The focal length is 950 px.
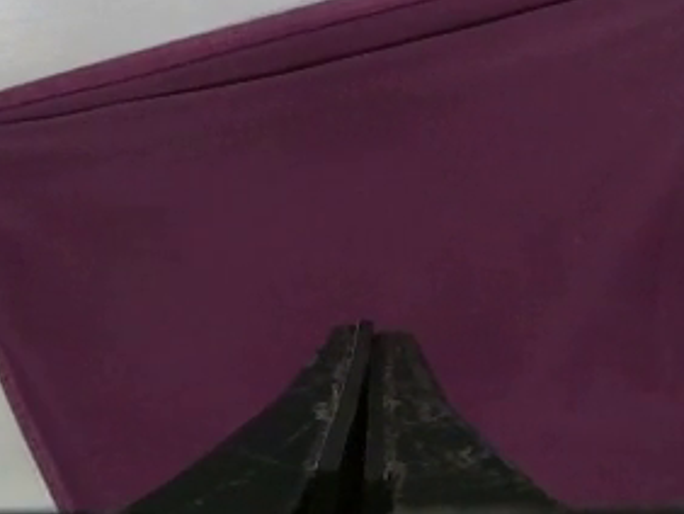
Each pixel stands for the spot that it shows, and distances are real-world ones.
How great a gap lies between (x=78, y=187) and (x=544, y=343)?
13.1 centimetres

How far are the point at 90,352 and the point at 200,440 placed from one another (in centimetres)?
3.6

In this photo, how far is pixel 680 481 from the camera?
29.5 centimetres

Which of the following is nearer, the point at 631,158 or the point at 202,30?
the point at 202,30

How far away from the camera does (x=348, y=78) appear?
0.744ft

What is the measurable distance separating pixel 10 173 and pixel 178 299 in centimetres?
4.8

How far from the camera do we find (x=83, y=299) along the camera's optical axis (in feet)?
0.751

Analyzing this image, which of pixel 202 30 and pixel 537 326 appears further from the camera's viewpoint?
pixel 537 326

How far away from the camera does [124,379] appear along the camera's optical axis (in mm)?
237

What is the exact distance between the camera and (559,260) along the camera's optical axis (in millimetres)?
258

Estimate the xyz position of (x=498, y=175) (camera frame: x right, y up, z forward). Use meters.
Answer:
(0.041, 0.021, 0.245)

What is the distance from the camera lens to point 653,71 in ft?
0.805

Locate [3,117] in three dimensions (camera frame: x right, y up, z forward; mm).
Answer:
(-73, 30, 211)

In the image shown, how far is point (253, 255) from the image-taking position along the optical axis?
23.6 cm

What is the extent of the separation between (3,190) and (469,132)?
111 mm

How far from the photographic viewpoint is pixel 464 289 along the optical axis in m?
0.253

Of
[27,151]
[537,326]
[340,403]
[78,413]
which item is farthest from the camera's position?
[537,326]

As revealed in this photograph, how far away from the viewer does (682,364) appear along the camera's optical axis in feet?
0.920

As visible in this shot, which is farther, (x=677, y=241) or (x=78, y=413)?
(x=677, y=241)

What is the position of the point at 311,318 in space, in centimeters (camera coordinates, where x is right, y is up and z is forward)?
(-0.7, -1.6, 24.5)

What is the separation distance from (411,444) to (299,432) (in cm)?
1.2

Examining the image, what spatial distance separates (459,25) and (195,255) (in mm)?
85

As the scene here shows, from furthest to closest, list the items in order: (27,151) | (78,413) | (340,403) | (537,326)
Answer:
(537,326) > (78,413) > (27,151) > (340,403)
